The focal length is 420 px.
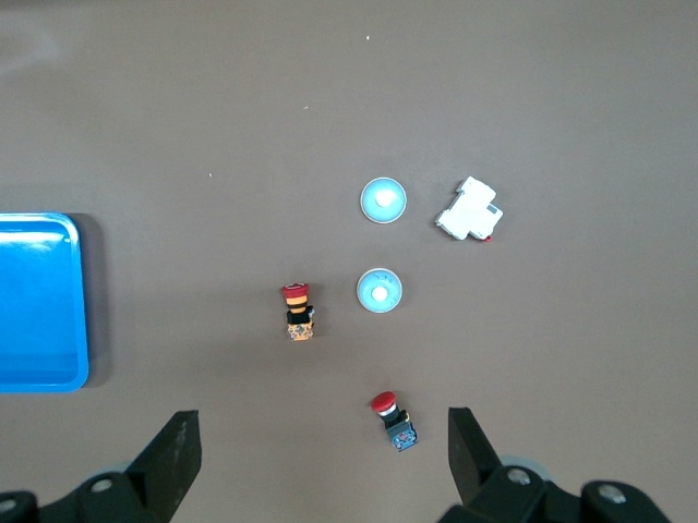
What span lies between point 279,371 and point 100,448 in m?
0.31

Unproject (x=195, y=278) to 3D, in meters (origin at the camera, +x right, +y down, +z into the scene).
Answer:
(-0.230, 0.022, 0.623)

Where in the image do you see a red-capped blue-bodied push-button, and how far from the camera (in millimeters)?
[393,420], 606 millimeters

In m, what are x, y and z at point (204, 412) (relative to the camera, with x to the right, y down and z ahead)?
(-0.224, 0.228, 0.641)

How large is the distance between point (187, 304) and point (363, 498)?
0.40 meters

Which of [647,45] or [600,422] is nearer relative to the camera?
[647,45]

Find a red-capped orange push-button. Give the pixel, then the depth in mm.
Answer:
[298, 311], 594 mm

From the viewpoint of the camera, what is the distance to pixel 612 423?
613 mm

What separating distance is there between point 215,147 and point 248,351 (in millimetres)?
302

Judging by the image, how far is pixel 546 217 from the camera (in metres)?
0.59

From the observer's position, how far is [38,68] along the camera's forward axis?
1.982 ft

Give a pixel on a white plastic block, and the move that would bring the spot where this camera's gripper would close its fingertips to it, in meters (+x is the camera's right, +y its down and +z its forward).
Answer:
(468,211), offset (0.167, -0.128, 0.399)

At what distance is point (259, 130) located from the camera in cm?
59.9

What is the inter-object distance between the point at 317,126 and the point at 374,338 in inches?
12.37

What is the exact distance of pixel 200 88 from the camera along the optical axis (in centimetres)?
59.7

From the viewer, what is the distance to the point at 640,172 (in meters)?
0.58

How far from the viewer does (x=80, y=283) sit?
599 millimetres

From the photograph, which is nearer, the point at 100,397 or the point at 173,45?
the point at 173,45

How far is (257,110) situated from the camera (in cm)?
59.6
